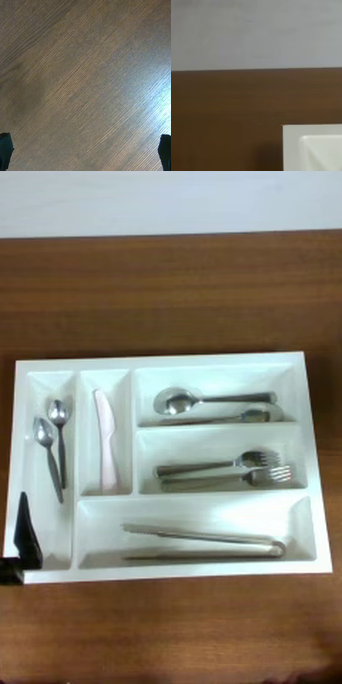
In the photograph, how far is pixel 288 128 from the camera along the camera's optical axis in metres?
0.361

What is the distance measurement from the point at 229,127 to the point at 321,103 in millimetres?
138

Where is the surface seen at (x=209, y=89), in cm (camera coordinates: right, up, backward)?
(-7.4, -0.8, -56.8)

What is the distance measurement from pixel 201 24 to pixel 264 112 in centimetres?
20.8

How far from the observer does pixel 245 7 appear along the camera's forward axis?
591mm

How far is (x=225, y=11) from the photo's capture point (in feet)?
1.955

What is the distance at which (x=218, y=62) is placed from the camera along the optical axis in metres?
0.632

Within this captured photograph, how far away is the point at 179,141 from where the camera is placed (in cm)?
44.1

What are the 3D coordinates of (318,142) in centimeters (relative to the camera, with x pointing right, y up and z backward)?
(6.3, -5.8, -34.6)

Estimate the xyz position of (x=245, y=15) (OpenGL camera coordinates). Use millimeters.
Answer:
(-16, 115, -596)

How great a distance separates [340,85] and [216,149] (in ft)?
0.774

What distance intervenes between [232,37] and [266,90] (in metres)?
0.122

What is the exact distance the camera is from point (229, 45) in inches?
24.34

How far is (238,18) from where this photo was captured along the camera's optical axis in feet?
1.964

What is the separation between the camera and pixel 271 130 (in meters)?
0.449

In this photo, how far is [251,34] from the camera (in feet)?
1.993

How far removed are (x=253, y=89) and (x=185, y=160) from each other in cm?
18.9
